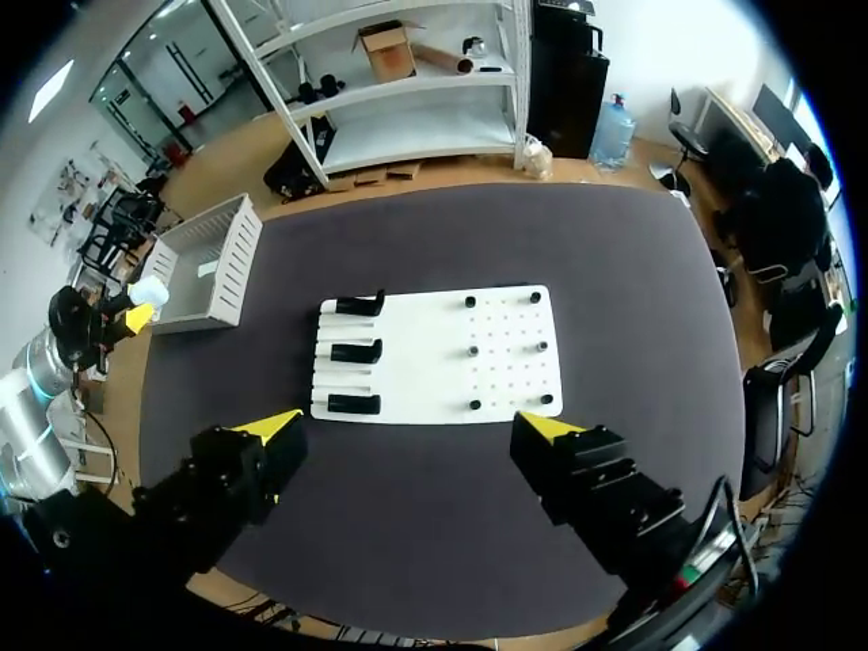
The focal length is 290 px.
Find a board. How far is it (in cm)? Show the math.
Pixel: (434, 356)
Edges: (429, 291), (438, 424)
Apparent size = √((438 − 429)² + (424 − 291)²) = 133 px
Real size ≈ 15.9 cm
Distance = focal length × real size / apparent size = 290 × 15.9 / 133 = 34.7 cm
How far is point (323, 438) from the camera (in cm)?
32.0
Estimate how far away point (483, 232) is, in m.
0.384
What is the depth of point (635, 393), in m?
0.268
